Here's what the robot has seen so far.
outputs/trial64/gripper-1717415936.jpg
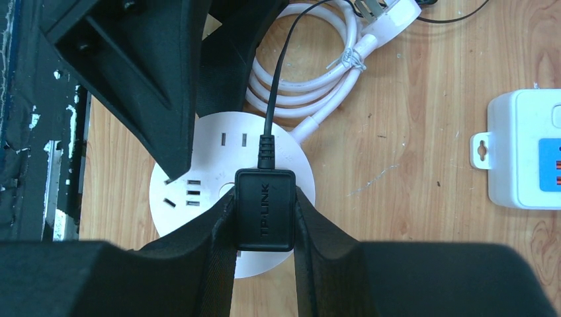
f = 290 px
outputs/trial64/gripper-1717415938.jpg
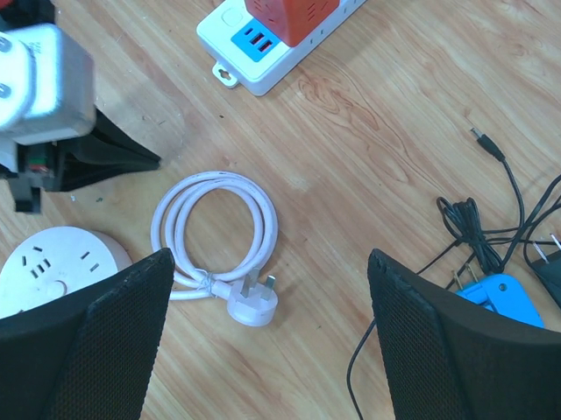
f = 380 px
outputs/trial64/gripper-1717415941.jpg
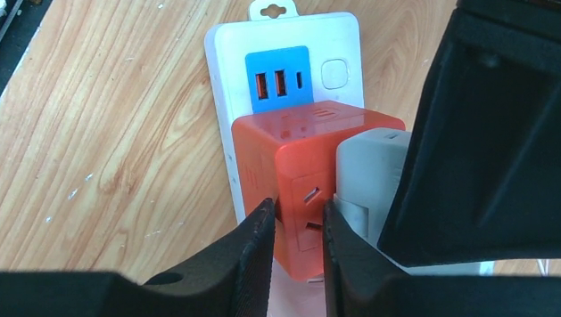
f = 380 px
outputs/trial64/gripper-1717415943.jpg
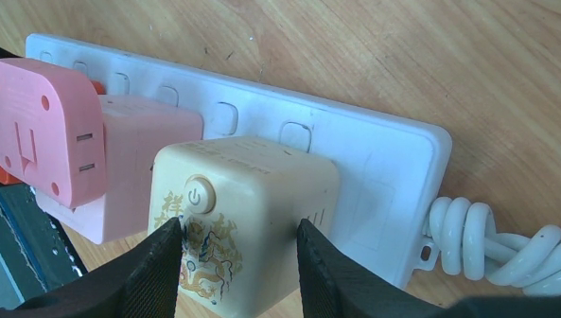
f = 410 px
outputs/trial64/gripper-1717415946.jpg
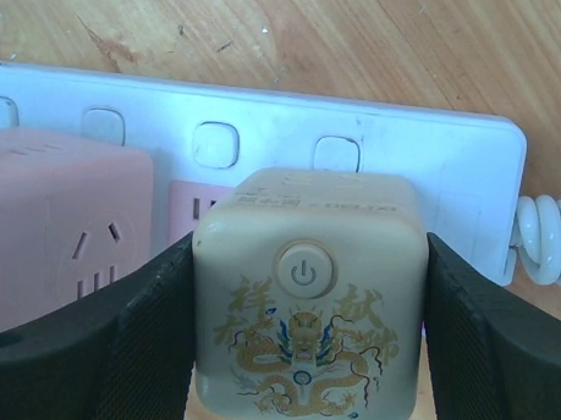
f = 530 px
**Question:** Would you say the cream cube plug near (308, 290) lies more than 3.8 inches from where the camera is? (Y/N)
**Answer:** Y

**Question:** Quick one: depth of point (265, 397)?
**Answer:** It's about 5.2 inches away.

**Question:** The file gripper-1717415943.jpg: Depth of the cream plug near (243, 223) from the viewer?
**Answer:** Estimated at 5.1 inches.

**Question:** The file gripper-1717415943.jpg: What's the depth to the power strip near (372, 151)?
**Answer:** Its depth is about 6.5 inches.

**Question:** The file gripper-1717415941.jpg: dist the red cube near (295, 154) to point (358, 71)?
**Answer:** ~3.3 inches

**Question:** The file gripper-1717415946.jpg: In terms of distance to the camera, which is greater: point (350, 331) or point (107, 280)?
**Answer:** That would be point (107, 280).

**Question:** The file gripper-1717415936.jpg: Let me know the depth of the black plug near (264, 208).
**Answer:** It's roughly 4.7 inches from the lens.

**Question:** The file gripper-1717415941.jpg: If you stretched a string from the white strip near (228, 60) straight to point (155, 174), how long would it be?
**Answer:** Around 3.0 inches.

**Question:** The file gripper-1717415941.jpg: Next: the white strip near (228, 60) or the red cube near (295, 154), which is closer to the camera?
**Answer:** I'd say the red cube.

